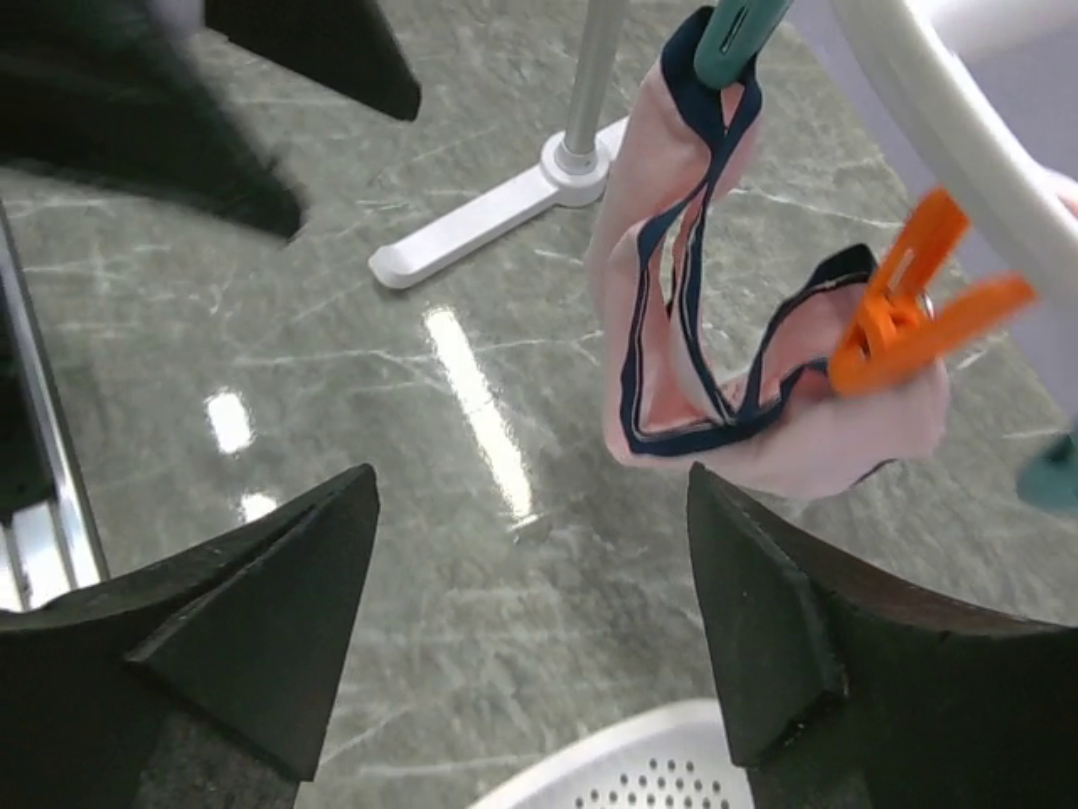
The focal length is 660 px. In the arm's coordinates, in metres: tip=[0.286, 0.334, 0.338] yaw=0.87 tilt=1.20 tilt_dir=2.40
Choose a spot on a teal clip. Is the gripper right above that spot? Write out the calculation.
Teal clip: pixel (733, 34)
Where the gripper would land: (506, 579)
Offset right in the image ≈ 0.055 m
Offset up in the image ≈ 0.125 m
Image right, in the arm's axes = (cos(yaw), sin(yaw)) = (cos(0.87), sin(0.87)) = (0.645, 0.764)
Image up, in the arm's axes = (-sin(yaw), cos(yaw)) = (-0.764, 0.645)
Move = offset right * image right + offset up * image up = 0.055 * (0.645, 0.764) + 0.125 * (-0.764, 0.645) = (-0.060, 0.123) m
Target = tip + move = (0.286, 0.334) + (-0.060, 0.123) = (0.226, 0.457) m
Distance to move = sqrt((-0.060)^2 + 0.123^2) = 0.137 m
Lined up (within 0.02 m)? 0.137 >= 0.02, so no
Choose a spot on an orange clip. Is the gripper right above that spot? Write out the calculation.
Orange clip: pixel (918, 295)
Where the gripper would land: (506, 579)
Offset right in the image ≈ 0.099 m
Offset up in the image ≈ 0.050 m
Image right, in the arm's axes = (cos(yaw), sin(yaw)) = (cos(0.87), sin(0.87)) = (0.645, 0.764)
Image up, in the arm's axes = (-sin(yaw), cos(yaw)) = (-0.764, 0.645)
Move = offset right * image right + offset up * image up = 0.099 * (0.645, 0.764) + 0.050 * (-0.764, 0.645) = (0.026, 0.108) m
Target = tip + move = (0.286, 0.334) + (0.026, 0.108) = (0.312, 0.442) m
Distance to move = sqrt(0.026^2 + 0.108^2) = 0.111 m
Lined up (within 0.02 m)? 0.111 >= 0.02, so no
